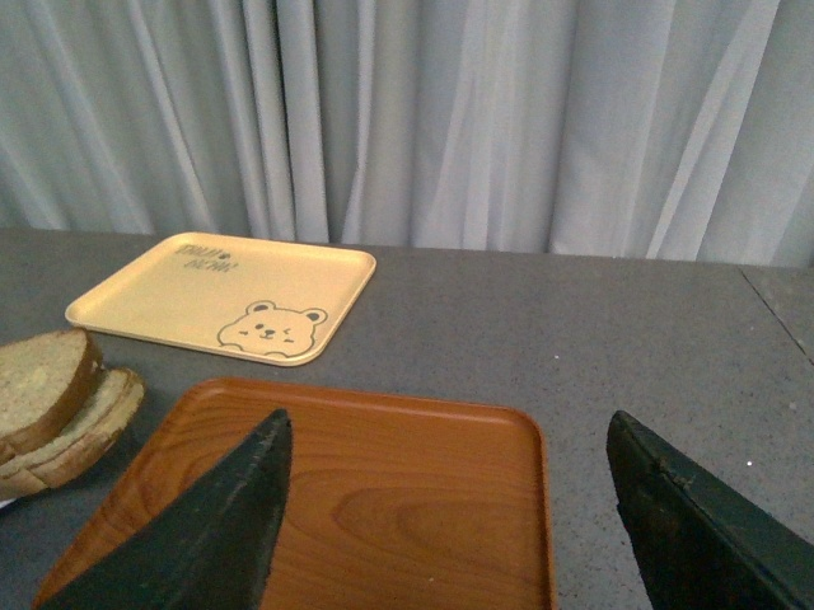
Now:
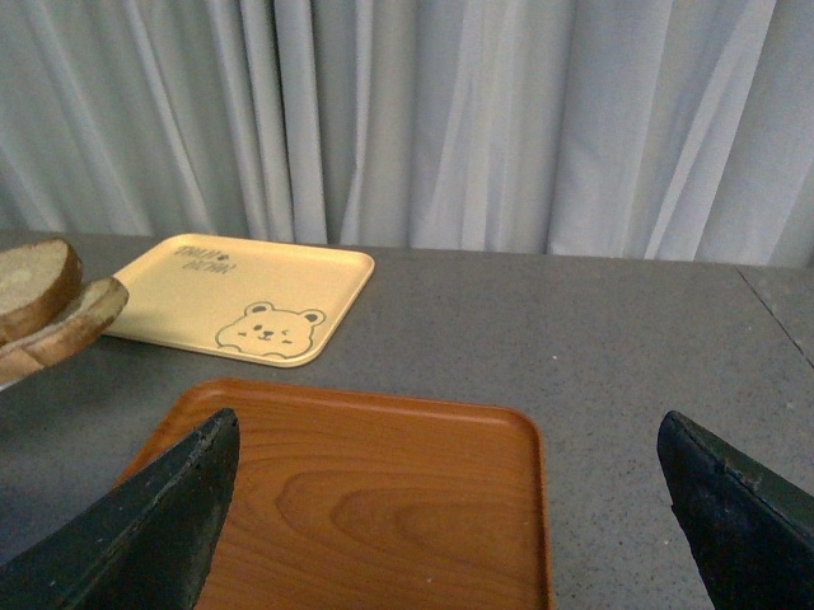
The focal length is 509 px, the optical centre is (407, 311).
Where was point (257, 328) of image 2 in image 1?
[259, 327]
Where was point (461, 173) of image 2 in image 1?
[463, 172]
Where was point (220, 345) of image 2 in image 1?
[222, 343]
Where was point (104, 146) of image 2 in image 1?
[106, 145]
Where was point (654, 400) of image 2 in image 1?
[656, 400]
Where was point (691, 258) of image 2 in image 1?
[693, 258]
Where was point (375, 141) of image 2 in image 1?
[377, 140]
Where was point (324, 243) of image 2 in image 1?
[326, 242]
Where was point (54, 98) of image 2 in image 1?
[55, 96]
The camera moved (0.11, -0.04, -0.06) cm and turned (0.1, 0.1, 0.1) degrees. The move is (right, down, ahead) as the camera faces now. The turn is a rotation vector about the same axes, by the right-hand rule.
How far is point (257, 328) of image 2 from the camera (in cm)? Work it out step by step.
Match in image 1: (259, 327)
Lens distortion: small
With the camera's turn undone = (259, 327) rotated by (-0.1, -0.1, -0.1) degrees = (258, 328)
Disparity in x = 258 - 257 = 1 px, too small to triangulate
Depth by eye: about 54.6 cm
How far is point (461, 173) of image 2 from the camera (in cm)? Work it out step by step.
Match in image 1: (463, 172)
Lens distortion: small
With the camera's turn undone = (463, 172) rotated by (-0.1, -0.1, -0.1) degrees = (462, 173)
Disparity in x = 462 - 461 = 1 px, too small to triangulate
Depth by eye: about 61.6 cm
